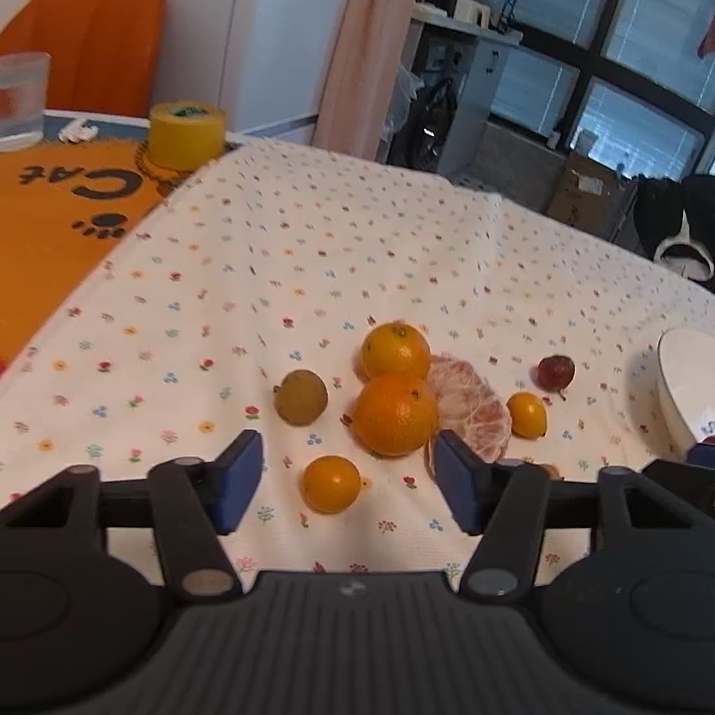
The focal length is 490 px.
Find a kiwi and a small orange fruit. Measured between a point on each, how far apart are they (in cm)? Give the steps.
Kiwi: at (302, 391), depth ≈ 23.6 cm
Small orange fruit: at (397, 412), depth ≈ 22.7 cm
Gap in the image plane ≈ 4.6 cm
Depth gap = 23.6 - 22.7 = 0.9 cm
Distance = sqrt(gap in the image plane^2 + depth gap^2) = sqrt(4.6^2 + 0.9^2) = 4.7 cm
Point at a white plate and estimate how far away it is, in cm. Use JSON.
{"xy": [713, 391], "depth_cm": 34.3}
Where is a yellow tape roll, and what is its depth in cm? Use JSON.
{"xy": [186, 131], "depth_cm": 41.8}
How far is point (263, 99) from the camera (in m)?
0.958
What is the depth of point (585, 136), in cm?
243.4
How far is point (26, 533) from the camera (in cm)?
6.1
